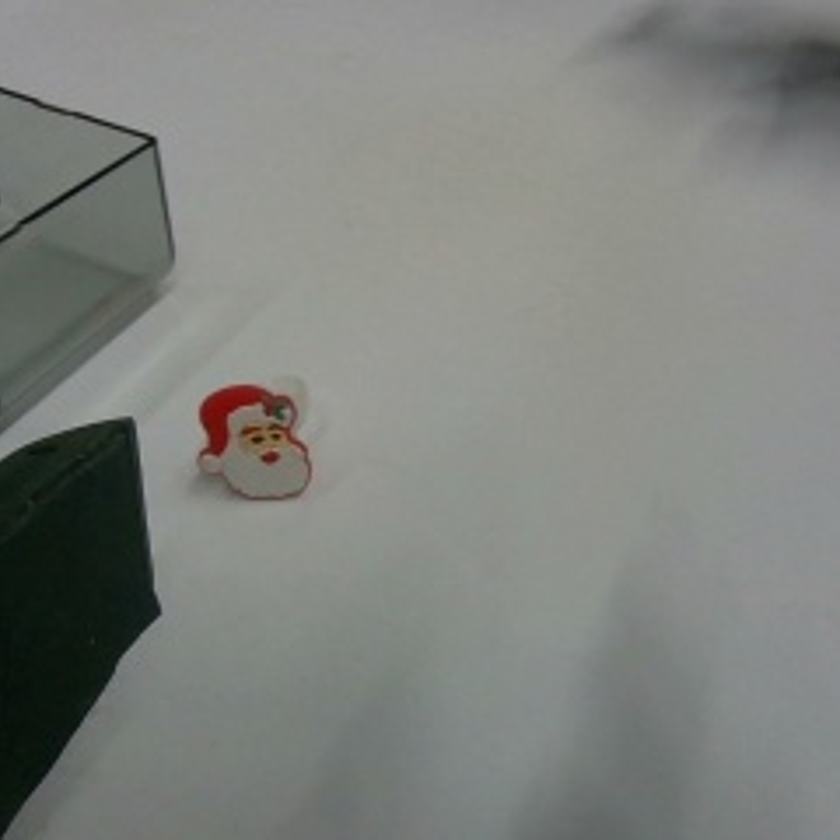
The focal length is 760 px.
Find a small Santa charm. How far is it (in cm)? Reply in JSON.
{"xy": [253, 449], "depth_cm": 15.6}
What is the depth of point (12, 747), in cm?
6.4
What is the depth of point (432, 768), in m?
0.132
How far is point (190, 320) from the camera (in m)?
0.202
